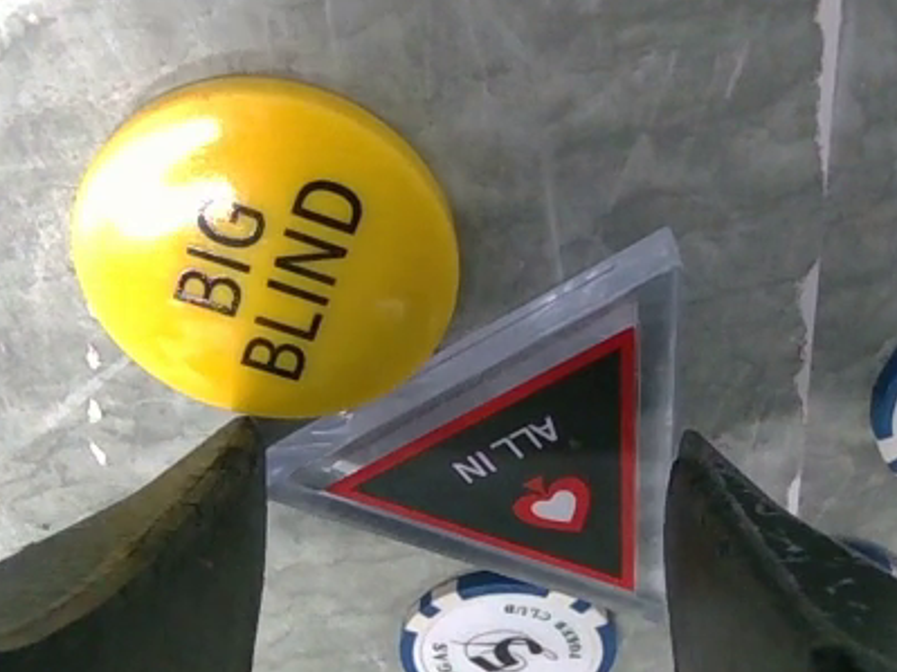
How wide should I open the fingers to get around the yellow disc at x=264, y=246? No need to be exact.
about 5cm
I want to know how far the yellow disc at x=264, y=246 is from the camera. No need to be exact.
about 13cm
